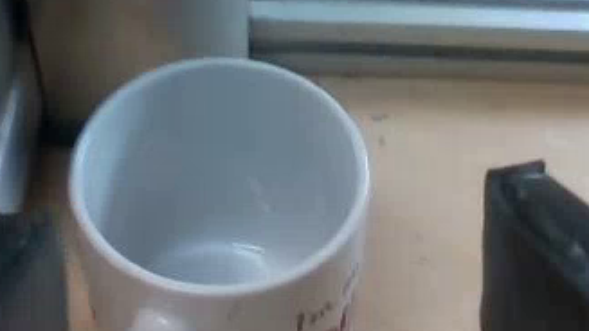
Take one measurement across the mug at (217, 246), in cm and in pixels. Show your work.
Actual size ≈ 7.6 cm
Edge pixels: (74, 246), (362, 246)
Size in the image = 362 - 74 = 288 px
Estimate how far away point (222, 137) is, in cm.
33.7
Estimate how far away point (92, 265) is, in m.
0.29
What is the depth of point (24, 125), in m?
0.38
